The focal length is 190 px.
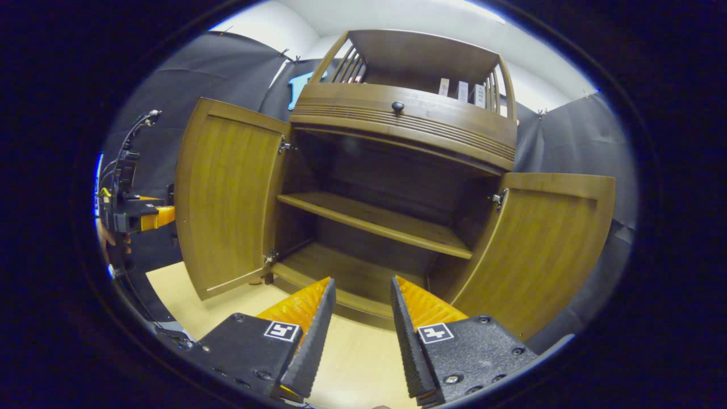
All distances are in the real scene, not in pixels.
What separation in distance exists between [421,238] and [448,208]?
318 millimetres

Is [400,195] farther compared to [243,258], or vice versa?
[400,195]

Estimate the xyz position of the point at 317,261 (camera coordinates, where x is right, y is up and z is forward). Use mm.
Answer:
(-189, -237, 687)

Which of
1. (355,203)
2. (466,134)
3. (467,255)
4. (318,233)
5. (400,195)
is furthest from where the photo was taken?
(318,233)

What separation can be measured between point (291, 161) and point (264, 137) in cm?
12.7

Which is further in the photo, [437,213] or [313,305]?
[437,213]

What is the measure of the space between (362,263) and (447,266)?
37.4cm

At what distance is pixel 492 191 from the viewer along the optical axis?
0.36m

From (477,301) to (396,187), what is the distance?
1.713 feet

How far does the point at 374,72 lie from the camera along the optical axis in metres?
0.71

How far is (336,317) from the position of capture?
0.51 meters

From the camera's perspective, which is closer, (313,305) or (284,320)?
(284,320)

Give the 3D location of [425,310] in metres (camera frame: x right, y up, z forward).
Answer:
(0.036, -0.069, 0.089)

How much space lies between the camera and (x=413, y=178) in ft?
2.17

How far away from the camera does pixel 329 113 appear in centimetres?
37.0

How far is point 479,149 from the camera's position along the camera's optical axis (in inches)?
11.94

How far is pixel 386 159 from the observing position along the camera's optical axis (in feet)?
2.21

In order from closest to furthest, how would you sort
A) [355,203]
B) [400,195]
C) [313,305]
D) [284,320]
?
[284,320]
[313,305]
[355,203]
[400,195]

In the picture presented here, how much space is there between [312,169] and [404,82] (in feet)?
2.26

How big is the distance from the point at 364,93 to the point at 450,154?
0.834 feet

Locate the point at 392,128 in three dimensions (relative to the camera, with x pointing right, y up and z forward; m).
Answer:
(0.056, 0.189, 0.342)

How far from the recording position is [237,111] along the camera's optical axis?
0.23 m

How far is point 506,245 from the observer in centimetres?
26.1
